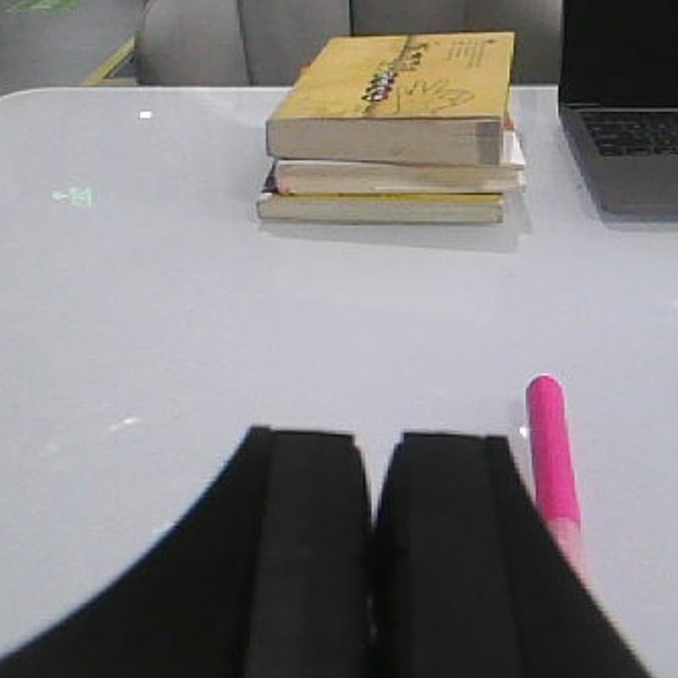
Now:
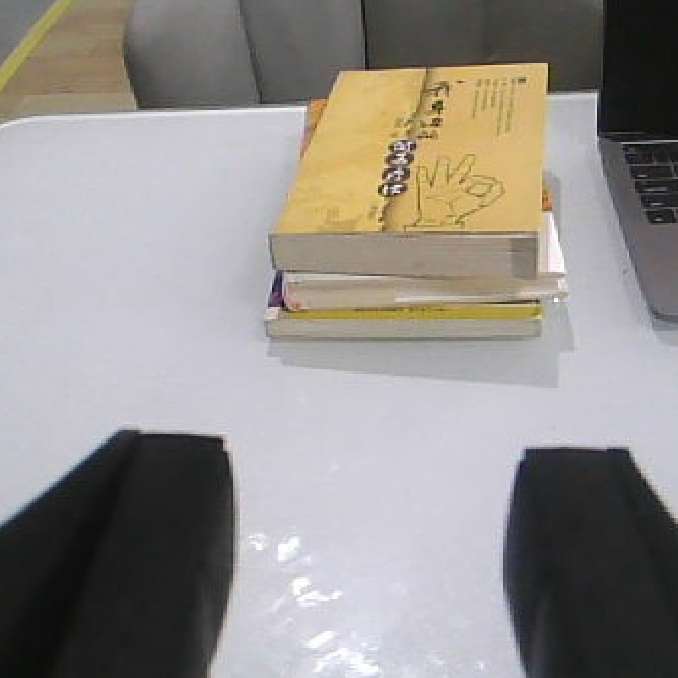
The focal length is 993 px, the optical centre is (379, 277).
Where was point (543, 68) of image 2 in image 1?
[509, 35]
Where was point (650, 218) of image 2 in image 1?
[602, 152]
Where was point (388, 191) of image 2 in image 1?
[372, 98]
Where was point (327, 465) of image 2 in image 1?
[309, 296]
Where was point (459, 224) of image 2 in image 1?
[433, 113]
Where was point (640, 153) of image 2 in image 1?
[594, 116]
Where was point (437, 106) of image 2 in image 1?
[417, 55]
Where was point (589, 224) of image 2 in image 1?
[549, 161]
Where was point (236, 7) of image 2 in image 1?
[237, 29]
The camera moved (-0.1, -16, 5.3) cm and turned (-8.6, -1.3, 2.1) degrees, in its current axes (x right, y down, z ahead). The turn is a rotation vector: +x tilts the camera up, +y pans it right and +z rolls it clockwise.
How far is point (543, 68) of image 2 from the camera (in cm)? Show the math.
Match in image 1: (509, 35)
Lens distortion: small
Without the rotation = (509, 35) rotated by (8.6, 1.3, -2.1) degrees = (527, -137)
Shift in y = -137 - 68 = -205 px
Pixels from centre = -137 - 277 = -414 px
Depth = (focal length * move down - pixels from centre * move ahead) / shift = (993 * (-16) - (-414) * 5.3) / (-205) = (-15888 - (-2194.2)) / (-205) = -13693.8 / (-205) = 66.8 cm
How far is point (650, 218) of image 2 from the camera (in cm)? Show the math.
Match in image 1: (602, 152)
Lens distortion: small
Without the rotation = (602, 152) rotated by (8.6, 1.3, -2.1) degrees = (626, -14)
Shift in y = -14 - 218 = -232 px
Pixels from centre = -14 - 277 = -291 px
Depth = (focal length * move down - pixels from centre * move ahead) / shift = (993 * (-16) - (-291) * 5.3) / (-232) = (-15888 - (-1542.3)) / (-232) = -14345.7 / (-232) = 61.8 cm
